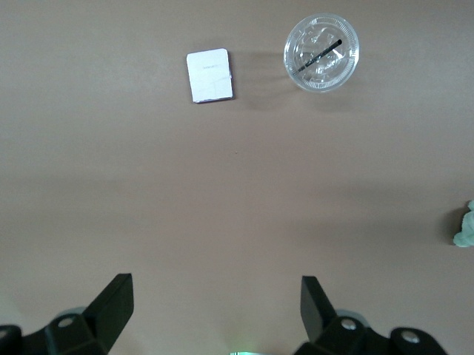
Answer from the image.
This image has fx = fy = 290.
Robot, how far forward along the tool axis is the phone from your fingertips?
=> approximately 37.8 centimeters
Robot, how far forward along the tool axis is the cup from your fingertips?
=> approximately 23.2 centimeters
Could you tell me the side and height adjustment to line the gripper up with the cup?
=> right by 12.2 centimeters and up by 19.9 centimeters
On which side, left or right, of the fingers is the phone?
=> left
